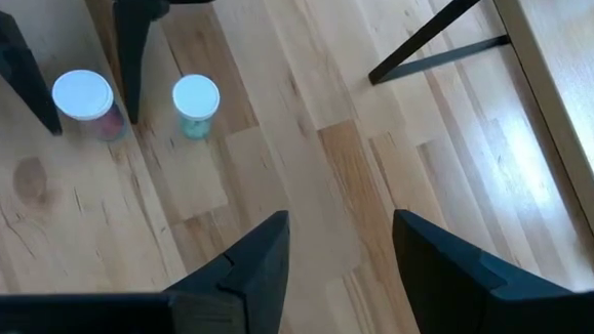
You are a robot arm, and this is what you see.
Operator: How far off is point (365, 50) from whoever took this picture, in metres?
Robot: 0.31 m.
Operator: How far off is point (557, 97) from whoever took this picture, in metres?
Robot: 0.17 m.
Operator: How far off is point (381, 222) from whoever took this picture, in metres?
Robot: 0.29 m.
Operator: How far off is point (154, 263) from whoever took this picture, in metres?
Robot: 0.23 m.
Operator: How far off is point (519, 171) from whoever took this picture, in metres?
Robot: 0.34 m.
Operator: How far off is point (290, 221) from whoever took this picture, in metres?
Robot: 0.26 m.
